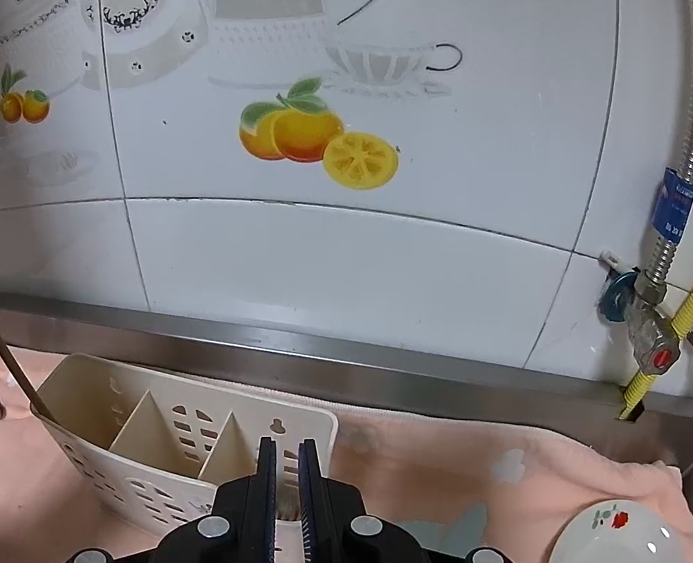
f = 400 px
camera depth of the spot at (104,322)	30.8 centimeters.
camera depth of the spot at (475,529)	28.7 centimeters.
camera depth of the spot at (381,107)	22.1 centimeters.
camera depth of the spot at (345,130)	23.1 centimeters.
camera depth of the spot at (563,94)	19.7 centimeters.
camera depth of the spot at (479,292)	27.7 centimeters.
